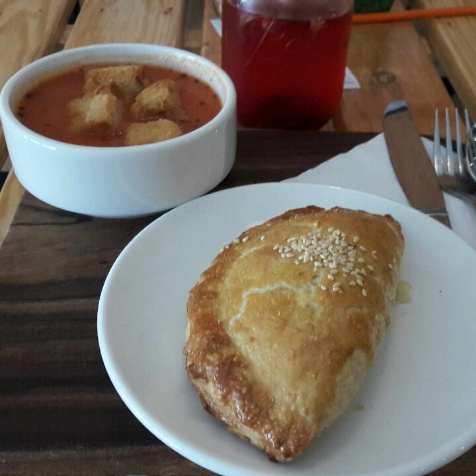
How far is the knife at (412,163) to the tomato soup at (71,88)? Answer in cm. 20.3cm
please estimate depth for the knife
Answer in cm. 46.4cm
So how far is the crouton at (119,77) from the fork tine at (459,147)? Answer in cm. 20.6cm
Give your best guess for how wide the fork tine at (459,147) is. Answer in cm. 0.4cm
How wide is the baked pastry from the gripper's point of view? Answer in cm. 8.3cm
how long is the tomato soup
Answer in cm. 11.4cm
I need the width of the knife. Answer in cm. 2.1cm
